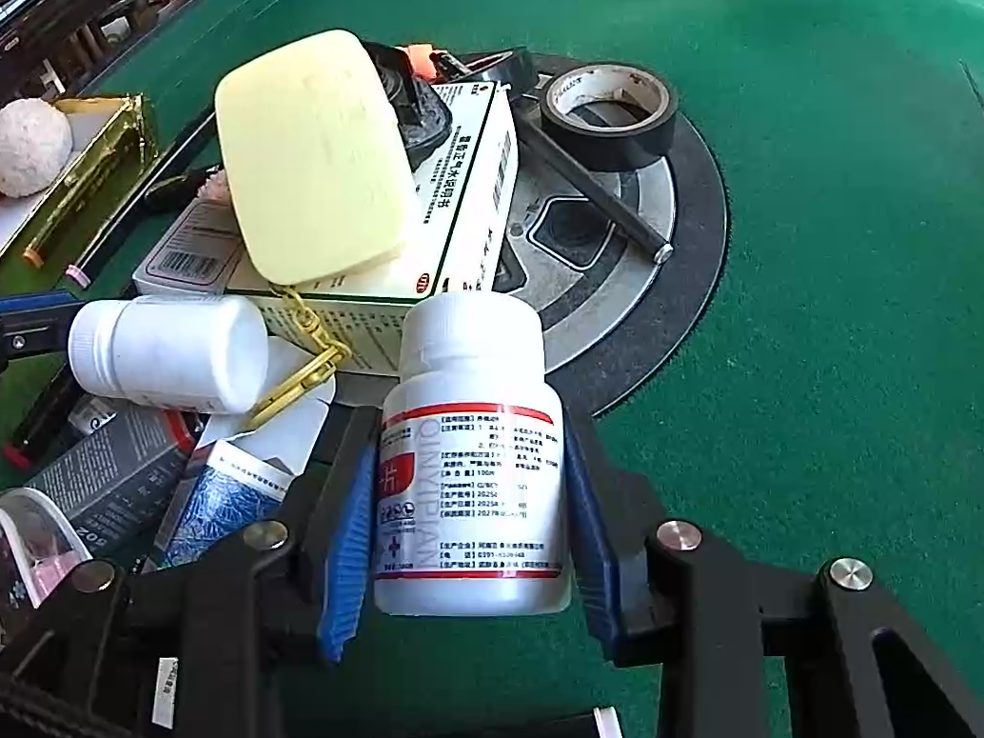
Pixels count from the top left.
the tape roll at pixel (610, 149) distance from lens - 219 millimetres
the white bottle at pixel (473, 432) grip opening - 31 millimetres
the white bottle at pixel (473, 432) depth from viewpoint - 95 millimetres
